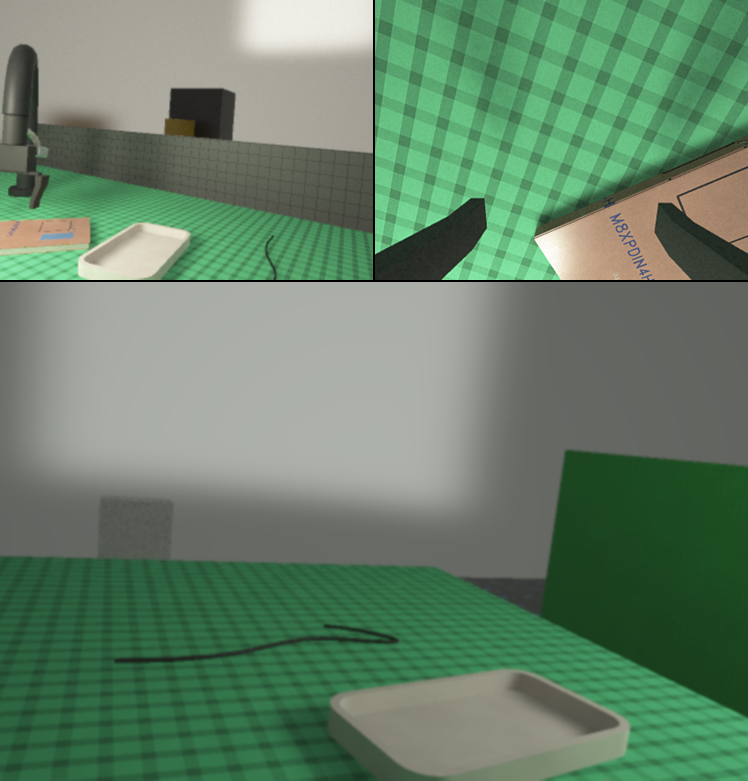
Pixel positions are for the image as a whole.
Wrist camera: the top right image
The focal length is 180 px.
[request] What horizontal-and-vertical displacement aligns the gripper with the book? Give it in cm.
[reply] 10.7 to the right; 0.0 up
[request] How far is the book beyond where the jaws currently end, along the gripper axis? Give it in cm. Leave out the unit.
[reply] 2.6
